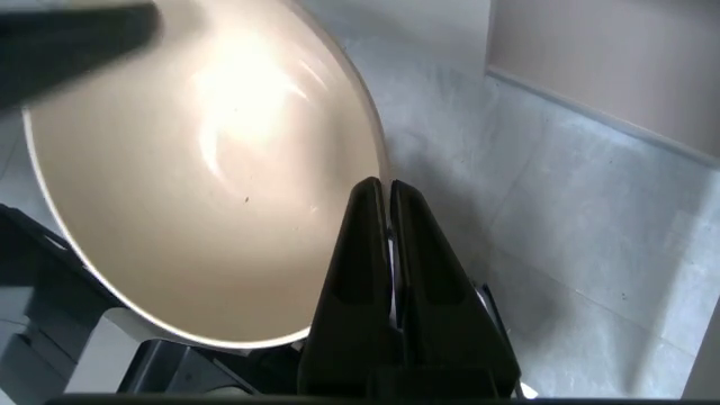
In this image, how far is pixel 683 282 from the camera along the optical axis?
1.923 ft

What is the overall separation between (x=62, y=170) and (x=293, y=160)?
101 millimetres

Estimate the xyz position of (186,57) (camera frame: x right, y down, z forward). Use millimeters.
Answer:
(-82, -68, 174)

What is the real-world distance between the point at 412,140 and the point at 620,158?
14.06 inches

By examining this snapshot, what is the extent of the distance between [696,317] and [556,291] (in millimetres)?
199

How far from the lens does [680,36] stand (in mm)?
489

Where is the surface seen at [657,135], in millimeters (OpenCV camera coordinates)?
(408, -91, 504)

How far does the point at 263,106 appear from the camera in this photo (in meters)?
0.182

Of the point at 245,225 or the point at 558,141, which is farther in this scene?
the point at 558,141

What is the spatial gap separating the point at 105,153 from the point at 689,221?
2.529 feet

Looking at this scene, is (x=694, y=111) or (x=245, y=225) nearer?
(x=245, y=225)

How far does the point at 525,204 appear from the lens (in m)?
0.663

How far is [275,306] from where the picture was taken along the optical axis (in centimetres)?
16.6

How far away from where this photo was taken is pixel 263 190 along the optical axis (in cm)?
19.3

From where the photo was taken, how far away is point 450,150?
0.707 m

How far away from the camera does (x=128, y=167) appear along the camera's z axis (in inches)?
7.15

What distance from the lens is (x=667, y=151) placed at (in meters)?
0.602

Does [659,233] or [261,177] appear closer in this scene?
[261,177]

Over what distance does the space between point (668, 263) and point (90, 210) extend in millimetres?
760

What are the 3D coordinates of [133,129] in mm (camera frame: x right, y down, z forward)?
(-111, -35, 180)

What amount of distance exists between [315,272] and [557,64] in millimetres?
530
